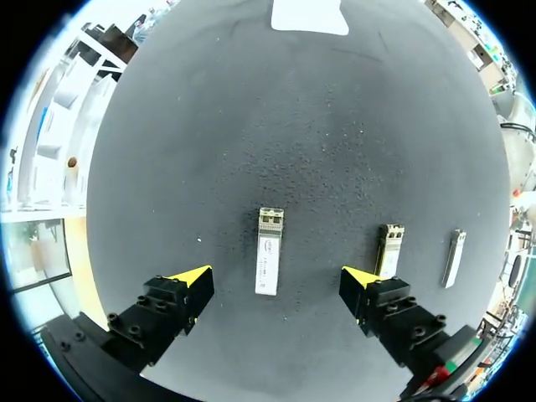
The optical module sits 10.5 centimeters from the camera.
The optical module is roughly 1.4 centimeters across.
